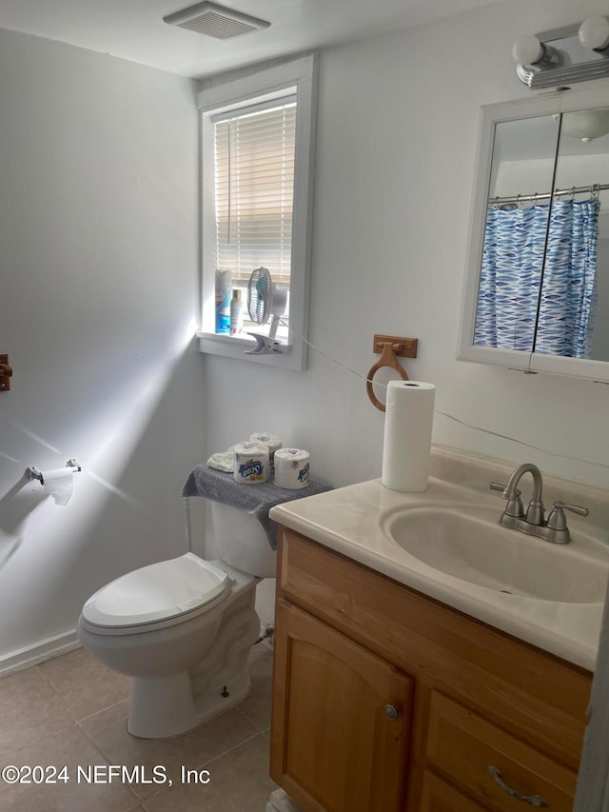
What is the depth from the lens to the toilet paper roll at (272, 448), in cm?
212.3
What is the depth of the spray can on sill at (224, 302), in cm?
241.8
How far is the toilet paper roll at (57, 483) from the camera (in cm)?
214.0
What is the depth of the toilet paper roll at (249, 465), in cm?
199.4
